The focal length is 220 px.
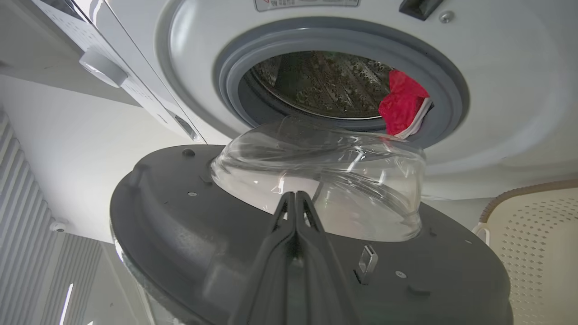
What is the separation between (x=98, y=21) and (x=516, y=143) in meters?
0.47

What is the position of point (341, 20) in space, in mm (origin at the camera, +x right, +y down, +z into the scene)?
(41, -107, 166)

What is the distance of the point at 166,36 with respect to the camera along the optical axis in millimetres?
211

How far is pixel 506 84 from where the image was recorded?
17.8 cm

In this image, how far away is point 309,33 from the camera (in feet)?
0.60

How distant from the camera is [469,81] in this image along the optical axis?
0.19 m

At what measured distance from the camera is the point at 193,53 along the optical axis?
23.9 cm

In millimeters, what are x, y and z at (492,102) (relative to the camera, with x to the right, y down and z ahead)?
(196, -56, 203)

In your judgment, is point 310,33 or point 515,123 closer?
point 310,33

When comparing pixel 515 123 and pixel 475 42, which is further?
pixel 515 123

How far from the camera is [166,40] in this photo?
216 millimetres

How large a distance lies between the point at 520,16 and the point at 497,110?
0.12 m

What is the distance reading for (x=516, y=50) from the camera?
0.15m

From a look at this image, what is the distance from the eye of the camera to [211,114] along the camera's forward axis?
384mm

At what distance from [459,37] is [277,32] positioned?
0.14 metres

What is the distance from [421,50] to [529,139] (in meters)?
0.19

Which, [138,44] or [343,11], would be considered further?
[138,44]

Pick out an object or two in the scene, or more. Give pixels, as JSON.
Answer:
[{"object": "grey ring", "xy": [235, 81]}]
